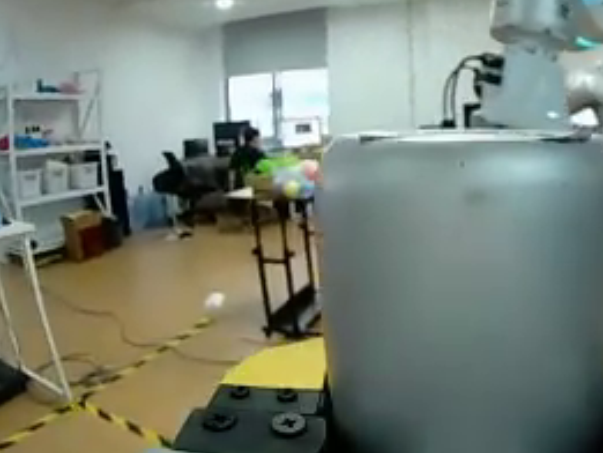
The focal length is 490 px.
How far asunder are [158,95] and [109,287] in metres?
2.665

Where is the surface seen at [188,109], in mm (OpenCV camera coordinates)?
(-1397, -1286, 5638)

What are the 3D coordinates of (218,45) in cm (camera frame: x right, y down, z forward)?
(-114.8, -216.0, 583.5)

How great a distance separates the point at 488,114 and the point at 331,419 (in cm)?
42.8

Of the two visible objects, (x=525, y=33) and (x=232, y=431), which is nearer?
(x=232, y=431)

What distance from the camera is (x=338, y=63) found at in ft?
16.299

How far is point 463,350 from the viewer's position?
65 mm

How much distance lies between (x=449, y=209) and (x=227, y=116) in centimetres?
590.2

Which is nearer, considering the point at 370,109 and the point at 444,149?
the point at 444,149

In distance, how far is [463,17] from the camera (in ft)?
14.100

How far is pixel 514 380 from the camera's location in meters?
0.064

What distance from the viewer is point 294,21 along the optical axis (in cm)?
513.8

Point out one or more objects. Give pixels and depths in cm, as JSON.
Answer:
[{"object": "probe", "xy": [472, 327], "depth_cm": 6.4}]

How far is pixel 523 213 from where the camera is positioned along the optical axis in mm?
59

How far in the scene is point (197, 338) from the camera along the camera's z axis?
2556 millimetres

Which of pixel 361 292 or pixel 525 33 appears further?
pixel 525 33

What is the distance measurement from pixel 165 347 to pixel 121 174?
3012 mm

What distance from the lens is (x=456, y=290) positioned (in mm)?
63
